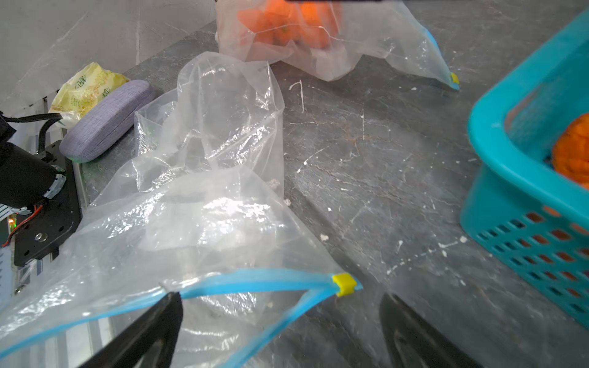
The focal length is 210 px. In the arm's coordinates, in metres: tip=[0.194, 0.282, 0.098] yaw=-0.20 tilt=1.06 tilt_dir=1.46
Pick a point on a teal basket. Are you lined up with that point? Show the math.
Teal basket: pixel (524, 215)
Spot straight below the gripper: (302, 315)
Error right in the picture ≈ 0.125 m
Error up in the picture ≈ 0.038 m
Picture right, in the arm's axes = (cos(yaw), sin(yaw)) = (cos(-0.20), sin(-0.20)) = (0.980, -0.199)
Picture up, in the arm's axes = (-sin(yaw), cos(yaw)) = (0.199, 0.980)
Move = error right · picture right + error up · picture up = 0.125 · (0.980, -0.199) + 0.038 · (0.199, 0.980) = (0.130, 0.012) m
Target = tip + move = (0.194, 0.282) + (0.130, 0.012) = (0.324, 0.294) m
Distance to move = √(0.130² + 0.012²) = 0.131 m
Lined up (within 0.02 m)? 0.131 ≥ 0.02, so no
